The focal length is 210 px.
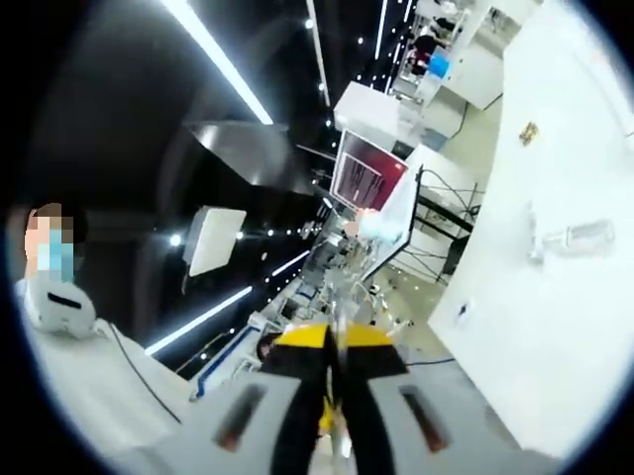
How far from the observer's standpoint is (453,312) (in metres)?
0.366

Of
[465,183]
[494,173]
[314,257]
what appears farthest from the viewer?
[314,257]

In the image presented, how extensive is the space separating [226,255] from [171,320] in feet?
4.875

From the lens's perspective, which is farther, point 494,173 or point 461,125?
point 461,125

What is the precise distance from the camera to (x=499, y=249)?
304 mm

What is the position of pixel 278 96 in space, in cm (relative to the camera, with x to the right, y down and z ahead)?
(-78.2, -201.5, 255.4)

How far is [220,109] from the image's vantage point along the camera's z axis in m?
1.804

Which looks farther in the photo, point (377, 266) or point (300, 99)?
point (300, 99)

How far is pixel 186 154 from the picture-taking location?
174.5cm

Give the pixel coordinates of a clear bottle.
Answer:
(571, 237)

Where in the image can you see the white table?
(555,346)

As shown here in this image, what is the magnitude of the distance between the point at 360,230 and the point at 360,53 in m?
5.377

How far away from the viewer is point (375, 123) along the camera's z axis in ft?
12.570

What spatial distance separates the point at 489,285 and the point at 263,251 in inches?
178.64

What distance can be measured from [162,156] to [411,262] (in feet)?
8.715

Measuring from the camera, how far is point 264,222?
13.126ft

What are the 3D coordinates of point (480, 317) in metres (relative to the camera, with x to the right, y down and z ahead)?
(0.265, 0.152, 0.275)

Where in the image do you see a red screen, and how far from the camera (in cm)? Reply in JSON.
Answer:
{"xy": [367, 179], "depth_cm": 67.6}

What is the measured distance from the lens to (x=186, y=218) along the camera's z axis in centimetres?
213.7

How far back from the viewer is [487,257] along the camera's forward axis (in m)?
0.334
